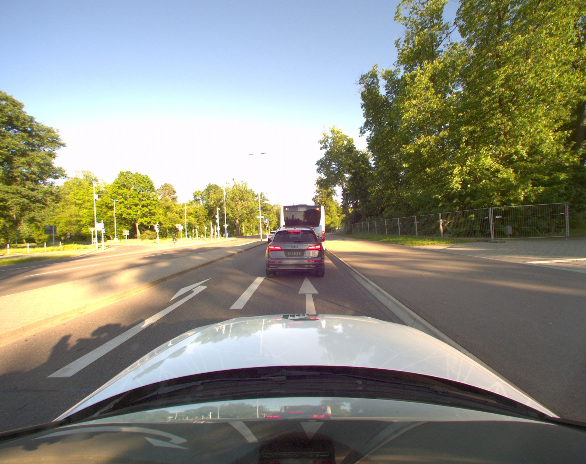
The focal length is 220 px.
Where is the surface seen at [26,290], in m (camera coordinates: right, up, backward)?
(-7.14, -1.56, -6.22)

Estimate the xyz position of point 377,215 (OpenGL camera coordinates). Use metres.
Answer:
(15.42, 3.01, -40.50)

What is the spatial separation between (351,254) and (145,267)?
30.1 ft

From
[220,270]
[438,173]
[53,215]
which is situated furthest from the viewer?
[53,215]

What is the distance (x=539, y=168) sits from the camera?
1314 cm

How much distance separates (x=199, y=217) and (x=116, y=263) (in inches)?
2878

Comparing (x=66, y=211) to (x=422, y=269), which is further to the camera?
(x=66, y=211)

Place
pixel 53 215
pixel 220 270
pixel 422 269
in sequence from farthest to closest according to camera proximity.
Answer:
pixel 53 215, pixel 220 270, pixel 422 269

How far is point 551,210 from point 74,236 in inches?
3978

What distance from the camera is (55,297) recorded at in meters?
5.13

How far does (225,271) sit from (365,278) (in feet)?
17.3

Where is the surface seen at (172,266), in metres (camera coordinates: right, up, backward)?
(-4.82, -1.38, -9.15)

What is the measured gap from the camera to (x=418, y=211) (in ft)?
77.1

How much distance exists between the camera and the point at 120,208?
215ft

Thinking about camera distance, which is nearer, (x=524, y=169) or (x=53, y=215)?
(x=524, y=169)

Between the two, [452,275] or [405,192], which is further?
[405,192]

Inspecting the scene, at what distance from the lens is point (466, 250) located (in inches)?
397

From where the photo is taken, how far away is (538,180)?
14.0 meters

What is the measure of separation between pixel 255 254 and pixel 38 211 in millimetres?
30432

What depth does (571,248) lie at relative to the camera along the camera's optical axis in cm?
860

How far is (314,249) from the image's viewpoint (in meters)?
6.75

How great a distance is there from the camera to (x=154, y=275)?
7450mm

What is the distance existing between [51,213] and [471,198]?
143ft
